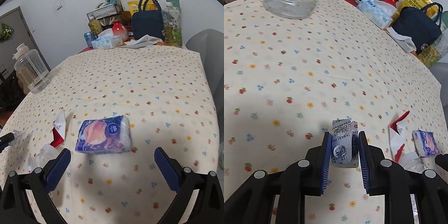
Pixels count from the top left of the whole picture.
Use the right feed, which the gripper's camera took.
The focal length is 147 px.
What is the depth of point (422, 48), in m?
0.617
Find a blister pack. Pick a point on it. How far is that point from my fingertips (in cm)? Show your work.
Where the fingertips would meet: at (343, 137), depth ≈ 13.1 cm
Blister pack: at (342, 144), depth ≈ 10.9 cm
Forward = object depth - fingertip depth = 10.9 - 13.1 = -2.2 cm
Right of the fingertips ≈ 0.0 cm
Down from the fingertips ≈ 0.0 cm
Distance = sqrt(forward^2 + right^2 + down^2) = sqrt((-2.2)^2 + 0.0^2 + 0.0^2) = 2.2 cm
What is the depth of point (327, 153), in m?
0.093
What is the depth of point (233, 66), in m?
0.137
